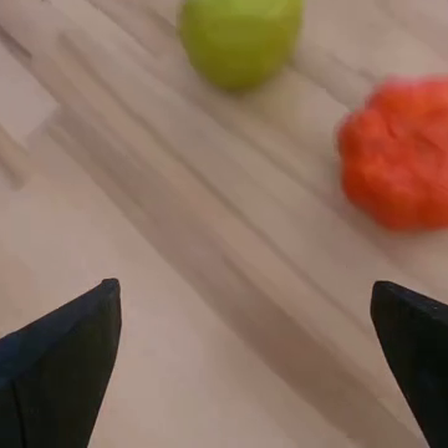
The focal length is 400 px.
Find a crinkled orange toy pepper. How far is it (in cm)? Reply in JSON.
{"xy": [421, 141], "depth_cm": 17.7}
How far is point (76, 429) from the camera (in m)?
0.079
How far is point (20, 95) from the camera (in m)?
0.296
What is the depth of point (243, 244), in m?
0.237
